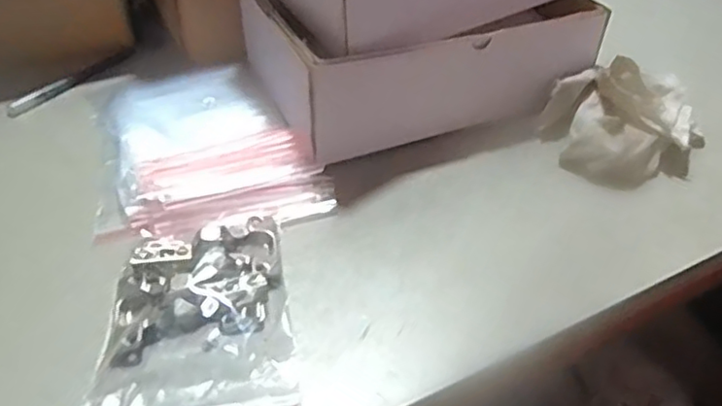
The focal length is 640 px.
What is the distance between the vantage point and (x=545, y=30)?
1.790 ft

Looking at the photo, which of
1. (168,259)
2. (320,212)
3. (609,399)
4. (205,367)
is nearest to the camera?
(205,367)

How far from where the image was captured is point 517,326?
1.453 feet

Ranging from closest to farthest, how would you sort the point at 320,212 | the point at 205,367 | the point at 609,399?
the point at 205,367, the point at 320,212, the point at 609,399

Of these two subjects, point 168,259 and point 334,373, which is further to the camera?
point 168,259

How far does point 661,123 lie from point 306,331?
1.149 ft

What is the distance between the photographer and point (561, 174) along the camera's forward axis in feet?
1.808

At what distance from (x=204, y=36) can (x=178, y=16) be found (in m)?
0.031

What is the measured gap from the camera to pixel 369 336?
43.7cm

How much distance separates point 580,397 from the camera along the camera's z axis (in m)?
0.873

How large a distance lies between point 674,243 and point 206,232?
0.361m

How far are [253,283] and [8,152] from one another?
258mm

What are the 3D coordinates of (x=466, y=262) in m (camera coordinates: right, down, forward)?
(0.083, 0.045, 0.486)

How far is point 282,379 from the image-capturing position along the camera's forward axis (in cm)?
41.1

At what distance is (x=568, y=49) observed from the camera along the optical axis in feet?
1.860

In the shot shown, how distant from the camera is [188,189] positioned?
494 millimetres

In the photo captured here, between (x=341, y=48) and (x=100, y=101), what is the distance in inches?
9.82

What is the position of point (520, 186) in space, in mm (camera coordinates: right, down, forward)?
(140, -14, 542)

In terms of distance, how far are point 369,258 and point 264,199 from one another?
3.70 inches

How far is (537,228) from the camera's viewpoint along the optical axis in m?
0.513

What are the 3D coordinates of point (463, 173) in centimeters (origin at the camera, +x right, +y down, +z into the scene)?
(9.1, -2.6, 55.1)
